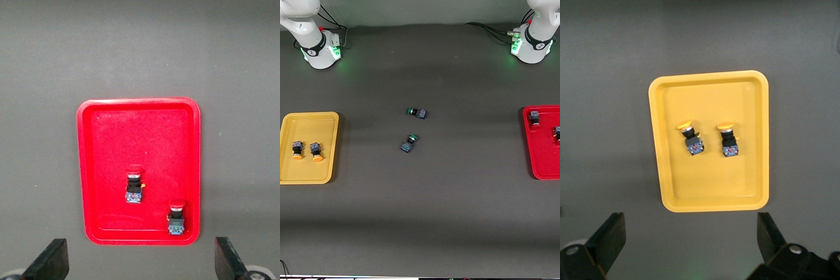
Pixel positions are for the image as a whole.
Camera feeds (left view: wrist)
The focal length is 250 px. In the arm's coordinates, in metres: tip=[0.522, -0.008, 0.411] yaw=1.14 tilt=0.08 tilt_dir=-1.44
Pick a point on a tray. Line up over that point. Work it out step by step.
Tray: at (104, 143)
Spot straight below the gripper: (166, 162)
Gap right in the picture: about -0.141 m
Gap up in the picture: about 0.044 m
Picture right, in the arm's axes = (cos(yaw), sin(yaw)) = (cos(1.14), sin(1.14)) = (0.418, 0.909)
Picture up, in the arm's axes = (-sin(yaw), cos(yaw)) = (-0.909, 0.418)
Move = gap right * picture right + gap up * picture up = -0.141 * (0.418, 0.909) + 0.044 * (-0.909, 0.418) = (-0.099, -0.110) m
New position = tip + move = (0.522, -0.008) + (-0.099, -0.110) = (0.423, -0.118) m
Length of the move = sqrt((-0.099)^2 + (-0.110)^2) = 0.148 m
Lined up before moving (within 0.02 m)? 0.148 >= 0.02, so no
